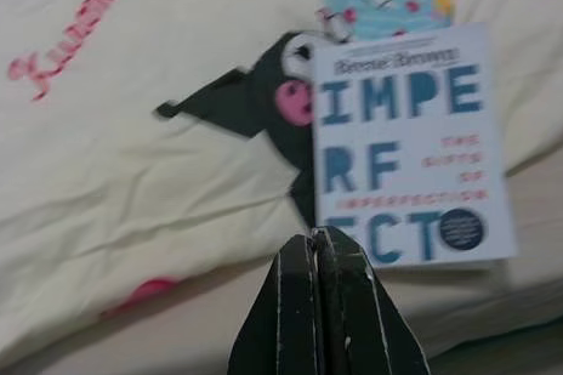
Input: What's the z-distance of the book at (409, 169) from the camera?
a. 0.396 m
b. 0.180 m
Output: a. 0.396 m
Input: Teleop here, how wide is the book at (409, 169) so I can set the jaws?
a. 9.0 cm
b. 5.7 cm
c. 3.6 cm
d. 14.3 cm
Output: d. 14.3 cm
